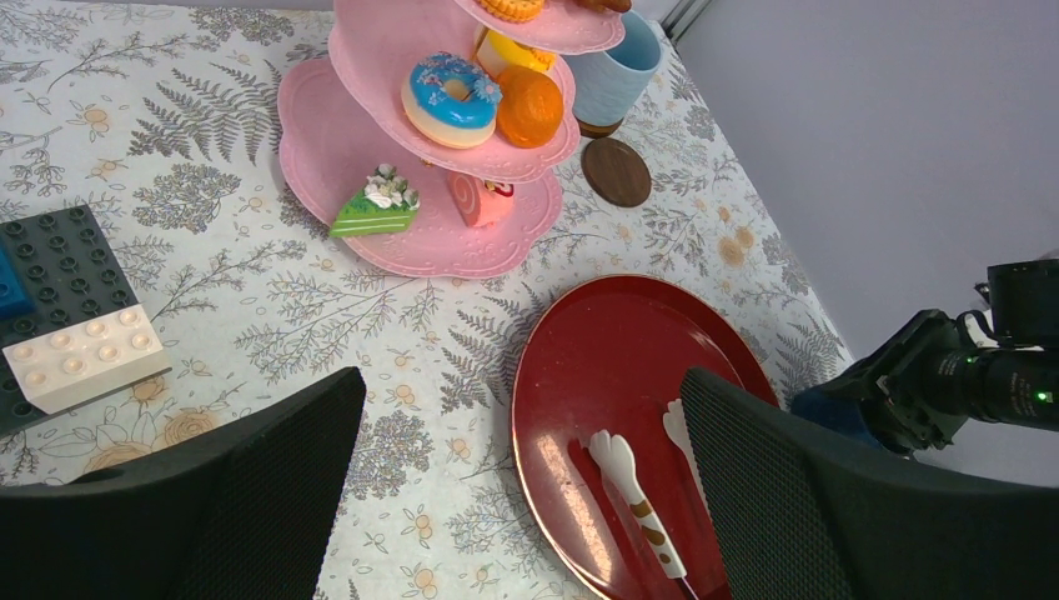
Query: For a person standing where the camera is and facing the same way, which hand, right or left, is nearer to the building-block board located at (90, 359)?
Options: left | right
Result: left
Query: To get the building-block board located at (90, 359) more centred, should the arm rotate the camera a bit right?
Options: yes | no
Result: no
